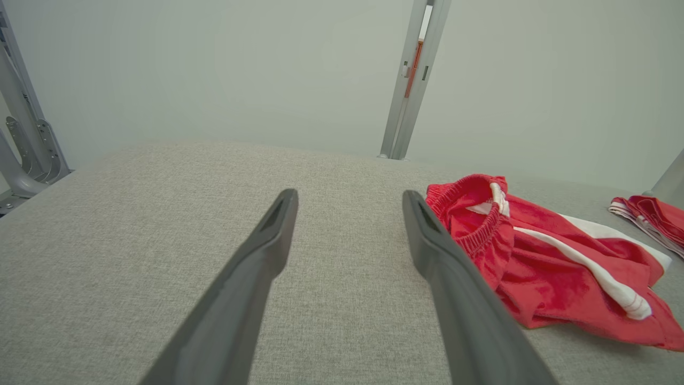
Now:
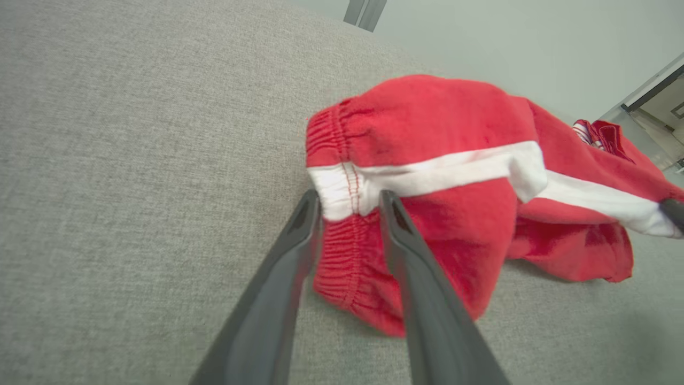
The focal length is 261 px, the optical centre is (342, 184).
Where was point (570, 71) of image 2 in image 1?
[605, 144]
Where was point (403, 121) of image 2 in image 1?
hidden
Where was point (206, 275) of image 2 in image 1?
[320, 367]
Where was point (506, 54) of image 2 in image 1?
[533, 144]
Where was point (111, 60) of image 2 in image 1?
[249, 227]
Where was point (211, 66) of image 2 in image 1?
[303, 221]
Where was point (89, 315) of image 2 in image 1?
out of view
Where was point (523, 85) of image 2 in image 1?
[561, 165]
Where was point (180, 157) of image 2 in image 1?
[295, 287]
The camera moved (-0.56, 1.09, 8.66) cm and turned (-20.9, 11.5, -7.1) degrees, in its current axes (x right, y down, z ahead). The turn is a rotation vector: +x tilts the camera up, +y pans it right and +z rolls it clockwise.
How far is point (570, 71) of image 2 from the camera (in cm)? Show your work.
Same point in image 1: (605, 144)
Lens distortion: too large to triangulate
Depth by eye ≈ 75.5 cm
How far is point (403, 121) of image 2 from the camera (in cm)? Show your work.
Same point in image 1: hidden, so can't triangulate
Depth by eye ≈ 10.3 cm
